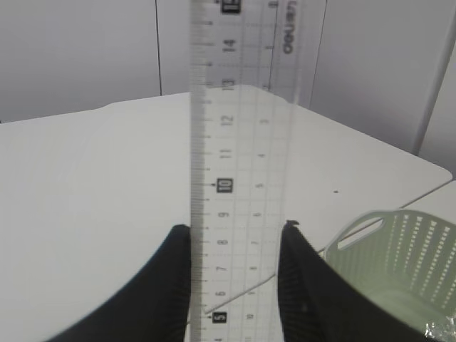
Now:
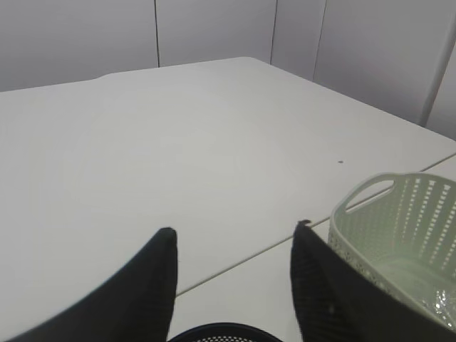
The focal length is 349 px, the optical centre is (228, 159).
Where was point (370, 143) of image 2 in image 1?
[364, 172]
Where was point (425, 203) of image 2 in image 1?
[414, 238]
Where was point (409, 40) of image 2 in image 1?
[401, 72]
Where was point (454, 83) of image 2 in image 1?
[444, 113]
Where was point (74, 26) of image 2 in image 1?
[81, 58]
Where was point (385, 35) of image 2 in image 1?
[378, 66]
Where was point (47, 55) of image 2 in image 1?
[54, 86]
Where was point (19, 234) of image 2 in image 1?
[29, 267]
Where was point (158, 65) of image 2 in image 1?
[160, 93]
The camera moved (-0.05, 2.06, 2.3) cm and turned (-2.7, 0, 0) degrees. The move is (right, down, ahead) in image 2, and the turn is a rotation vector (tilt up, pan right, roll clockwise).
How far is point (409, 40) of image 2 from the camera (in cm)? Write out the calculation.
In image 1: (401, 72)
Lens distortion: small
Corrected for the turn = (401, 72) rotated by (2.7, 0, 0) degrees = (403, 54)
Shift in y = 54 - 40 = 14 px
Pixels from centre = 54 - 159 = -105 px
Depth = (focal length · move down - pixels from centre · move ahead) / shift = (349 · 2.06 - (-105) · 2.3) / 14 = (718.94 - (-241.5)) / 14 = 960.44 / 14 = 68.6 cm
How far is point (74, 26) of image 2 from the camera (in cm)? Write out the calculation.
In image 1: (81, 58)
Lens distortion: small
Corrected for the turn = (81, 58) rotated by (2.7, 0, 0) degrees = (79, 40)
Shift in y = 40 - 26 = 14 px
Pixels from centre = 40 - 159 = -119 px
Depth = (focal length · move down - pixels from centre · move ahead) / shift = (349 · 2.06 - (-119) · 2.3) / 14 = (718.94 - (-273.7)) / 14 = 992.64 / 14 = 70.9 cm
